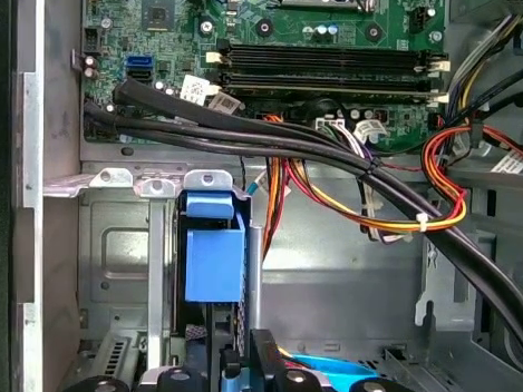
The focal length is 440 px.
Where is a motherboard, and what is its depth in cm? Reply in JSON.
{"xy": [294, 9], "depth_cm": 29.5}
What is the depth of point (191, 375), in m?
0.111
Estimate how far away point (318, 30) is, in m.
0.290
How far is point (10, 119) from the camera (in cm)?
13.7
